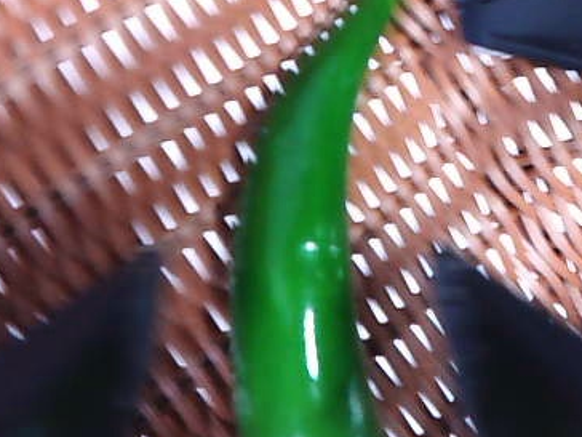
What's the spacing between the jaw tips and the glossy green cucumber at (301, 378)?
4.3 cm
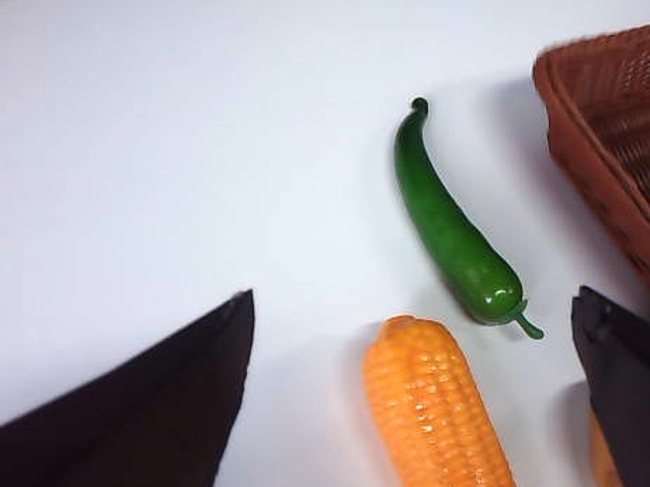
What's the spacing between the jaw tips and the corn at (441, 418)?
15.3 cm
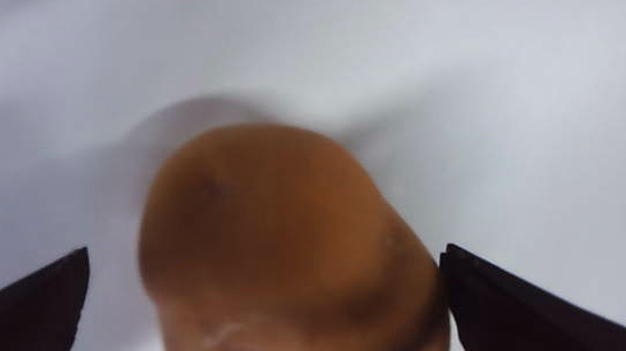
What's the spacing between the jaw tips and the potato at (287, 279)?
3.2 cm
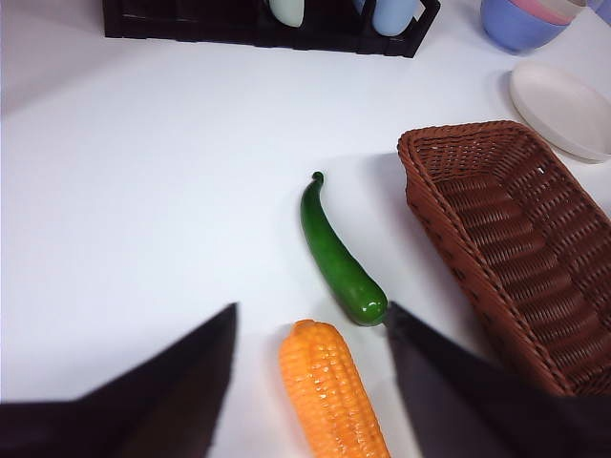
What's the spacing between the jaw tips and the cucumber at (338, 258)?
21.9 cm
